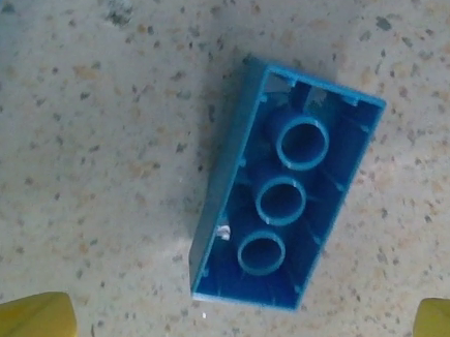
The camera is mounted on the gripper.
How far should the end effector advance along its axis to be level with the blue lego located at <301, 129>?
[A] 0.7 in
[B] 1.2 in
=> B
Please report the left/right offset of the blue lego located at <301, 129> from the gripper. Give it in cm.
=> 1.4 cm to the right
